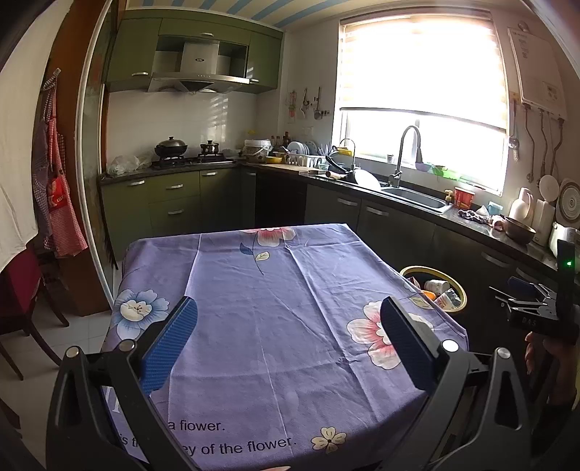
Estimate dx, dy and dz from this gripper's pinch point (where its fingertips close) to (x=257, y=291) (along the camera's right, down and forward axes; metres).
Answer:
(-0.059, 0.070, 0.291)

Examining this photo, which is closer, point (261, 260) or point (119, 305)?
point (119, 305)

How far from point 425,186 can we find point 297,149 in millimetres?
1123

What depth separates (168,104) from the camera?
1706 millimetres

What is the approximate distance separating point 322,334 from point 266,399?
145 mm

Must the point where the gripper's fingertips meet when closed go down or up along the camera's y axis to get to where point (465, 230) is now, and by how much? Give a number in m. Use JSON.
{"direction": "up", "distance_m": 0.063}

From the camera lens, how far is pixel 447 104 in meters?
1.015

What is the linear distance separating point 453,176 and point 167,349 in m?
1.571

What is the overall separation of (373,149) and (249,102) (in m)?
1.603

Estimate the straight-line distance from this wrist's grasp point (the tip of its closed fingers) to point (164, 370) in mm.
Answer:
82

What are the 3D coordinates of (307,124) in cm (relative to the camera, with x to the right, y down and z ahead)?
(18.8, -108.5, 193.5)

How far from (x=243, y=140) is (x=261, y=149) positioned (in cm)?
75.3

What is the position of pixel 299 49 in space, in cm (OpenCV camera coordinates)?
(12.0, -198.9, 173.9)

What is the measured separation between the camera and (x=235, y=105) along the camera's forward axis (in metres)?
2.178

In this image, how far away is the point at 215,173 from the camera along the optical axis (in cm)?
184.4

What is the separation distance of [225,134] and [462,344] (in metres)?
2.588

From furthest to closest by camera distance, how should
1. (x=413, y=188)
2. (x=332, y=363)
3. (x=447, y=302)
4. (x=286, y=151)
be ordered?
1. (x=286, y=151)
2. (x=413, y=188)
3. (x=447, y=302)
4. (x=332, y=363)

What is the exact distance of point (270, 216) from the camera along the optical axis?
1748 millimetres

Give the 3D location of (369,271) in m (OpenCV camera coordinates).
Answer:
(0.196, 0.083, 0.512)

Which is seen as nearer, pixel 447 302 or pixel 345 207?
pixel 447 302

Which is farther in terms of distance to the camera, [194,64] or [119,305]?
[194,64]

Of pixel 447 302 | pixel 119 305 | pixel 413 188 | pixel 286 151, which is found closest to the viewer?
pixel 119 305

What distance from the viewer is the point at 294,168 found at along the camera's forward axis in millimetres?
1531

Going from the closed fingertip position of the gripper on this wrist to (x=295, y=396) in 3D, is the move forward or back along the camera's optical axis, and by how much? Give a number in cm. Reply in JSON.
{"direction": "forward", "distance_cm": 9.5}

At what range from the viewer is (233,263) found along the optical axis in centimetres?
51.0

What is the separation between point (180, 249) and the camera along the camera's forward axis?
0.527 meters

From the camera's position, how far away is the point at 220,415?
18.9 cm
